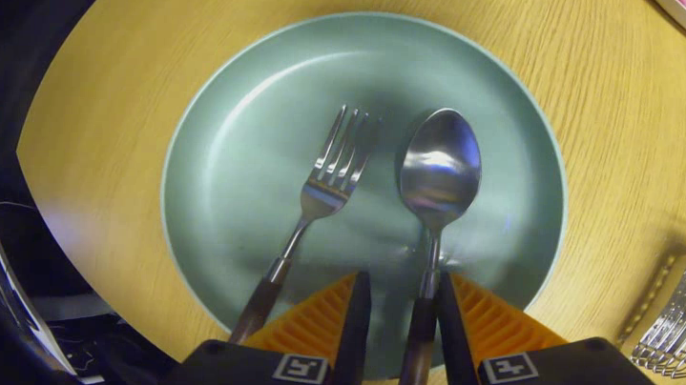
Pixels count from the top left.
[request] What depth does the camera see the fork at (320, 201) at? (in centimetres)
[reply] roughly 15.8 cm
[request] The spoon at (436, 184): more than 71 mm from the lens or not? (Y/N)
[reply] Y
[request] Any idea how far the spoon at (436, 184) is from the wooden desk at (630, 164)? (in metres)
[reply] roughly 0.137 m
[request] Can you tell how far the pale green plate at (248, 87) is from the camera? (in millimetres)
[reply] roughly 163 mm
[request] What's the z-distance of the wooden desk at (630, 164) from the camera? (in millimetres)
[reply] roughly 136 mm
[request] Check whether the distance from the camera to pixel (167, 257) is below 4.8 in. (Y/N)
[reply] N
